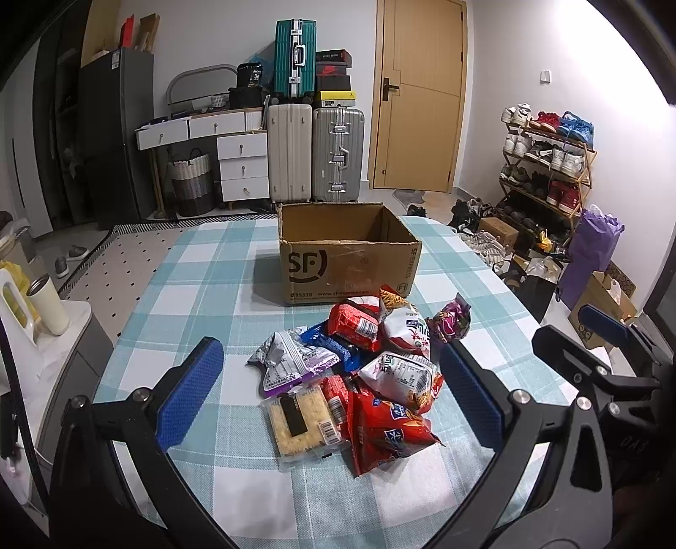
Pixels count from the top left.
What's the camera depth reading for the surface at (243,107)? 144.7 cm
What's the z-distance of the surface at (301,460) from the camera? 20.3 cm
does the surface at (554,287) sit closer to the lens than the surface at (424,410) does
Return a boolean. false
How far does the surface at (405,341) lie from the point of view of this shot? 27.9 cm
How far off is the surface at (361,454) from whoever took this picture? 20.5 cm
Camera distance of the surface at (204,292)? 40.7 cm
Estimate how far the surface at (405,341) lies from the surface at (301,460) in the physical scene. 17.3 cm
